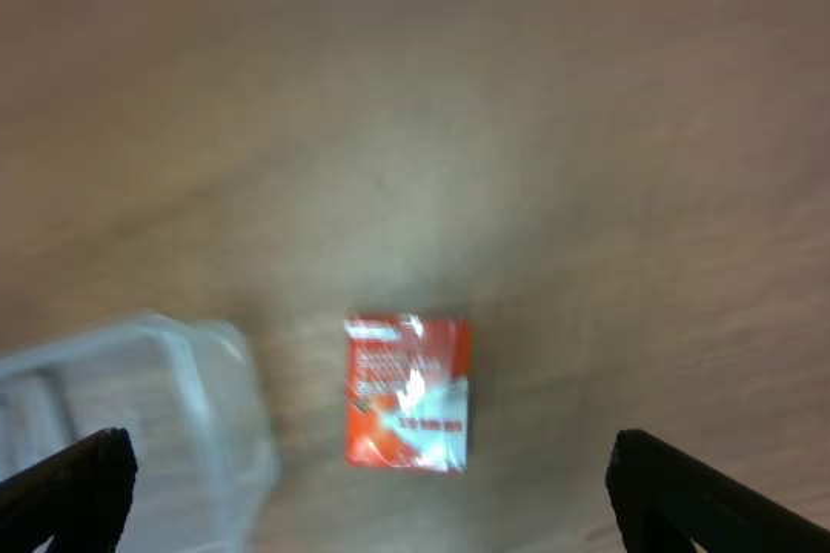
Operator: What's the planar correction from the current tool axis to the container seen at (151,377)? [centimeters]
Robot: left: 14.8 cm and down: 13.4 cm
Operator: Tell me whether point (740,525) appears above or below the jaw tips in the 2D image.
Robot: below
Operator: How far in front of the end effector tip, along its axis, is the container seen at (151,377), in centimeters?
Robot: 20.8 cm
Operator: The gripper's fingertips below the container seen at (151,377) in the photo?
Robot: yes
